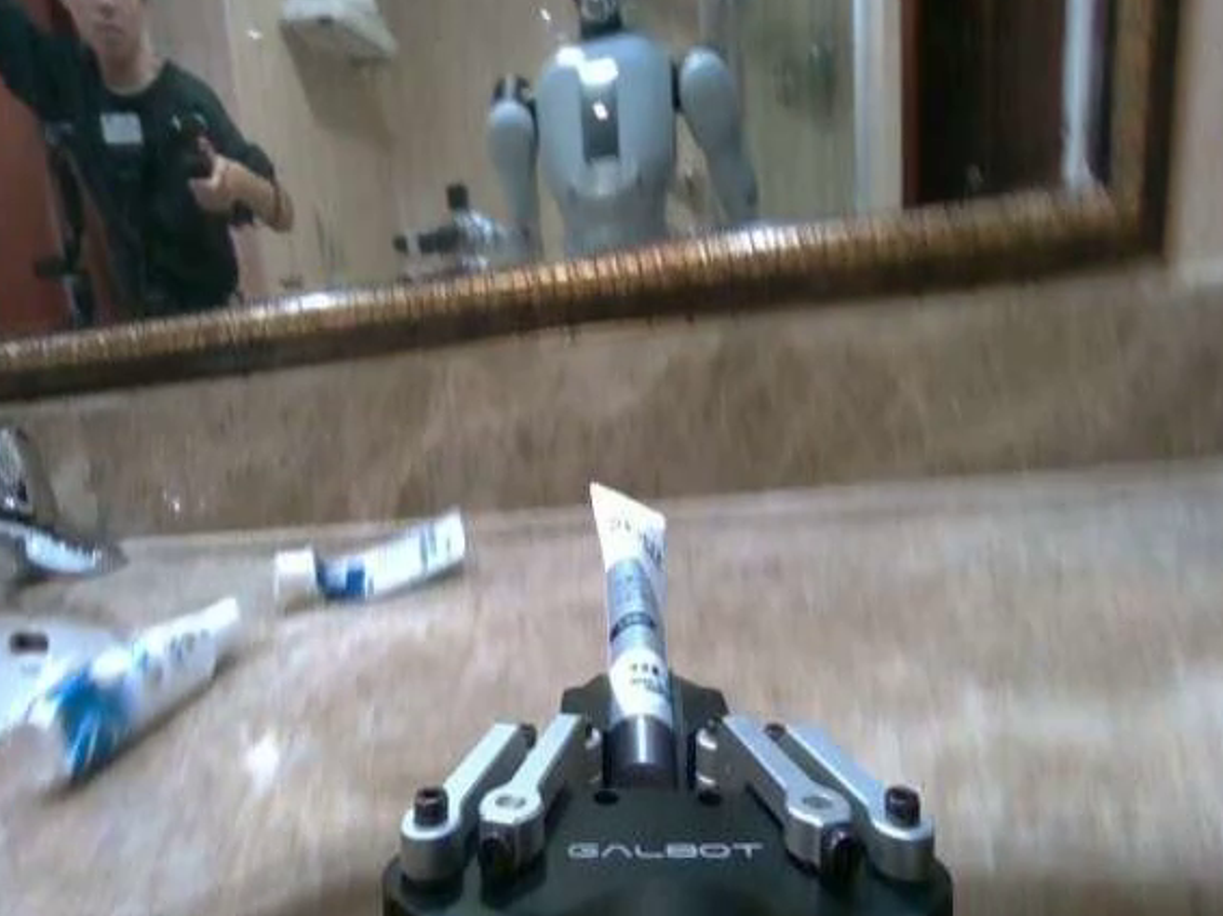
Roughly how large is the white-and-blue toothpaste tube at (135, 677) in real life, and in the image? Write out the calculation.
Physical span ~ 14.0 cm
Endpoints: (46, 748), (235, 600)
Span in the image = sqrt((235 - 46)**2 + (748 - 600)**2) = 240 px
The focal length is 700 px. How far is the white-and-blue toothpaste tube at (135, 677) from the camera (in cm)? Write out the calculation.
Distance = focal length * physical span / span in the image = 700 * 14.0 / 240 = 40.8 cm
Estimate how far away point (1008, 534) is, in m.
0.523
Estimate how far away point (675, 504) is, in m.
0.658
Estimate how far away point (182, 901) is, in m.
0.304
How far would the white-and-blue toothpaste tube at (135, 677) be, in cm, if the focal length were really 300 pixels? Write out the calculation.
Distance = focal length * physical span / span in the image = 300 * 14.0 / 240 = 17.5 cm
